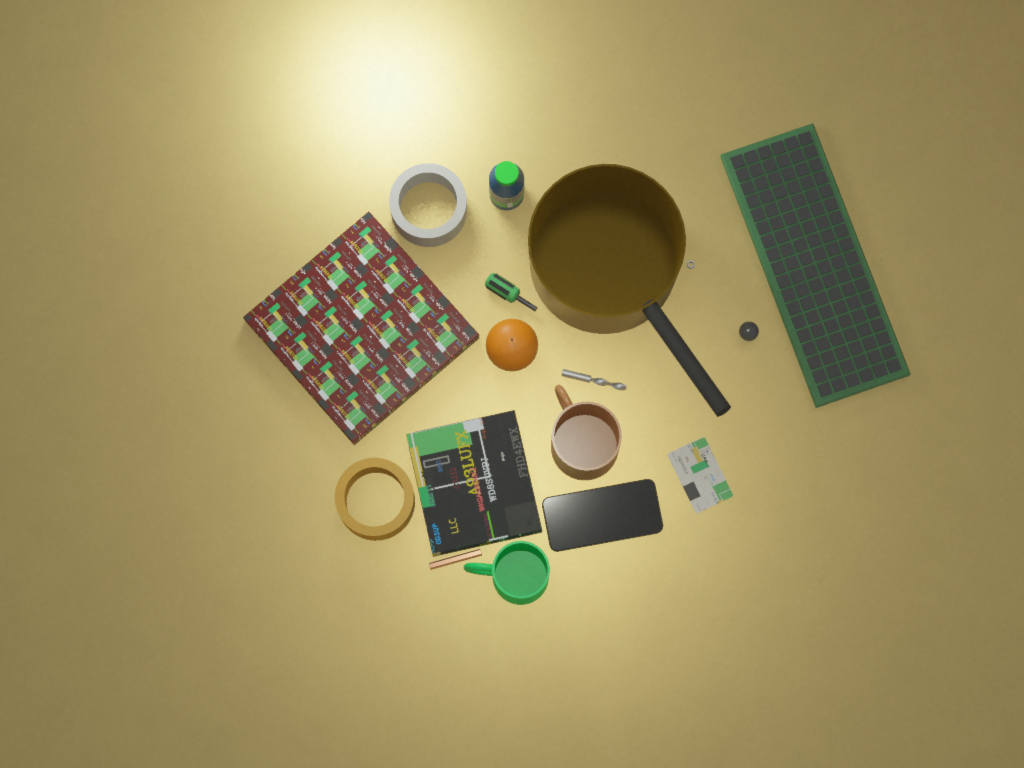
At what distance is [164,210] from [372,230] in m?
0.278

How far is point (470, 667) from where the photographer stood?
3081mm

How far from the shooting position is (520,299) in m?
3.156

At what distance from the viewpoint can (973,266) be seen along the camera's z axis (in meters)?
3.180

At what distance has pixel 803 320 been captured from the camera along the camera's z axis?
123.98 inches

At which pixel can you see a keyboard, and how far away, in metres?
(815, 265), 3.166 metres

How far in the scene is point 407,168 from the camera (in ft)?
10.517

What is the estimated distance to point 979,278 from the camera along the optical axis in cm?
317.7

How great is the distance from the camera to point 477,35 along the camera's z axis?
324.0cm

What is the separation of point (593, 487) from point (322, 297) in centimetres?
42.8

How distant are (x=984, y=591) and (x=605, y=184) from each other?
71.4cm

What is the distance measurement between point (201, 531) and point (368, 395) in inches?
10.86

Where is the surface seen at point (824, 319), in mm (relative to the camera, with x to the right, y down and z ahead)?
(405, -84, 3153)

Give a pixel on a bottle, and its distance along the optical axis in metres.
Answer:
[506, 185], 3.105 metres

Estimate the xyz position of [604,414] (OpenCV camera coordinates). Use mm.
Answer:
(118, 39, 3091)

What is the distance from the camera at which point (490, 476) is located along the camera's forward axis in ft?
10.165
